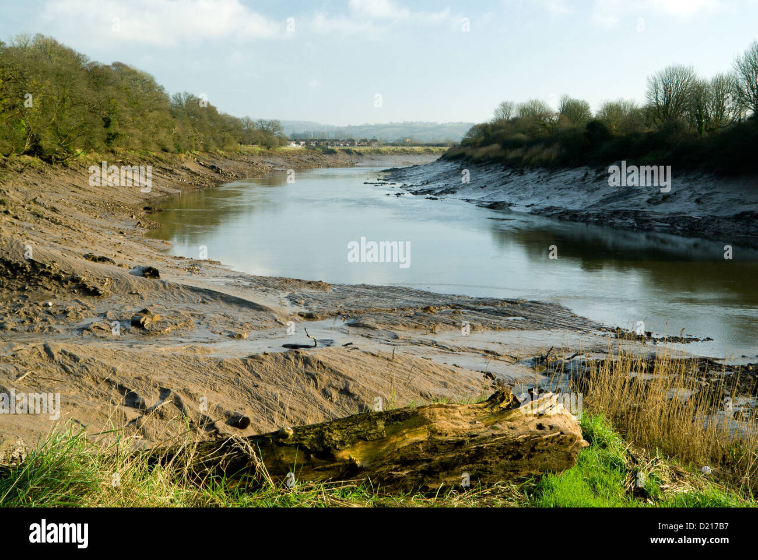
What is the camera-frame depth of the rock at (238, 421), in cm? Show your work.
Opposite edges: (228, 417), (250, 424)
Real size parallel to the image plane ≈ 20.9 cm
Size in pixels = √((250 - 228)² + (424 - 417)²) = 23 px
Focal length ≈ 560 px
Distance from the camera = focal length · real size / size in pixels = 560 · 20.9 / 23 = 508.9 cm
